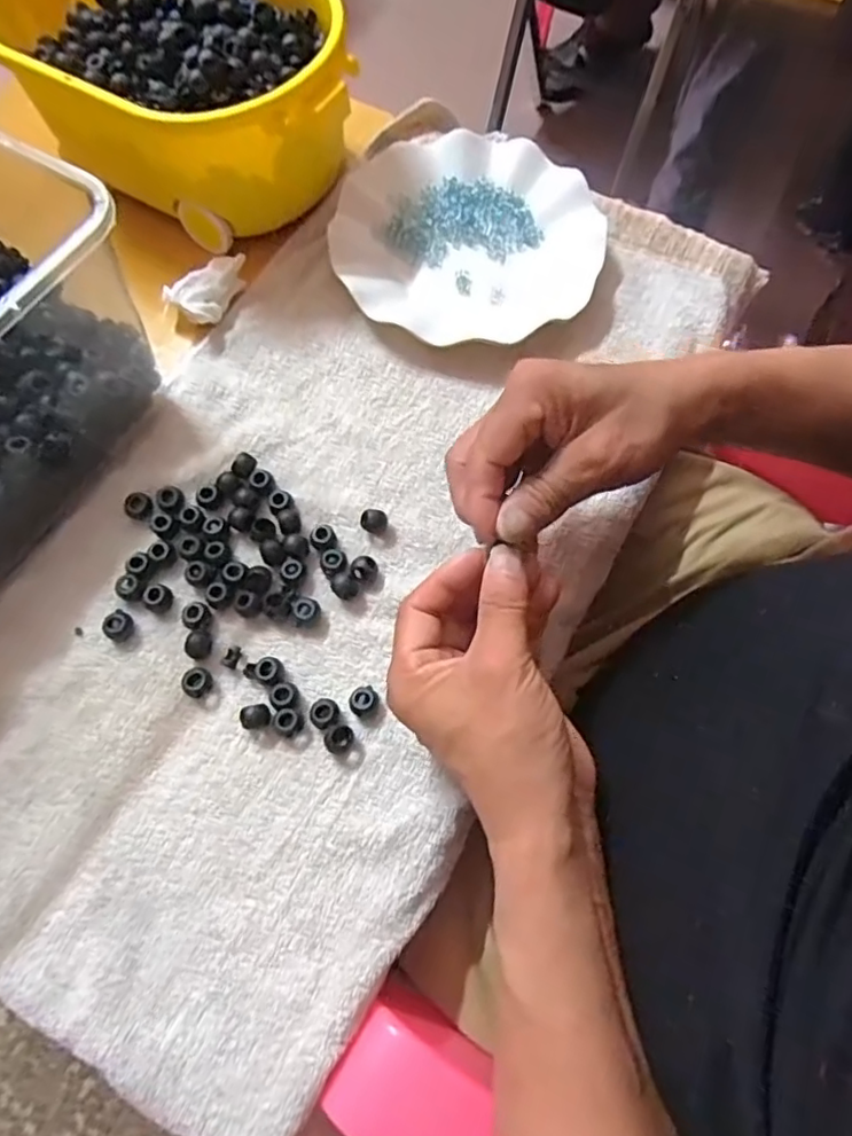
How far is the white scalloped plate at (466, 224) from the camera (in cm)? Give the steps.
Edges: (326, 238), (607, 238)
Real size ≈ 19.8 cm
Size in pixels = 607 − 326 = 281 px
Focal length ≈ 670 px
Distance from the camera = focal length × real size / size in pixels = 670 × 19.8 / 281 = 47.2 cm
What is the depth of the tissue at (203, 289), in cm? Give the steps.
Edges: (164, 302), (244, 255)
Real size ≈ 6.3 cm
Size in pixels = √((244 − 164)² + (302 − 255)²) = 93 px
Distance from the camera = focal length × real size / size in pixels = 670 × 6.3 / 93 = 45.4 cm
